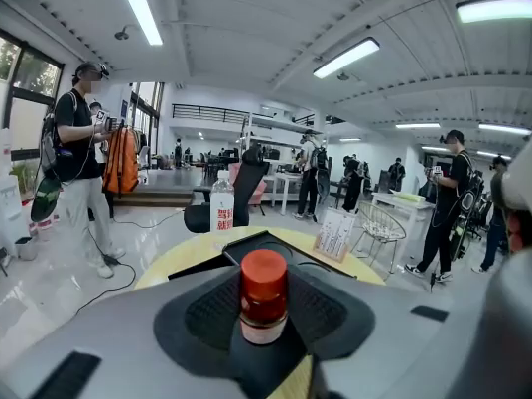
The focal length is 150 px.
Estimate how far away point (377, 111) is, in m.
3.418
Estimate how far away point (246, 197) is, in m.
1.338
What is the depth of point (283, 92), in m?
3.284
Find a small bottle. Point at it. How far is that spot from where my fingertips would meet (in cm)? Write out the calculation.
Where the fingertips would meet: pixel (274, 263), depth ≈ 11.0 cm
Small bottle: pixel (220, 190), depth ≈ 38.4 cm
Forward = object depth - fingertip depth = 38.4 - 11.0 = 27.4 cm
Right of the fingertips ≈ -12.0 cm
Down from the fingertips ≈ -6.5 cm
Straight-line distance = √(forward² + right² + down²) = √(27.4² + (-12.0)² + (-6.5)²) = 30.6 cm
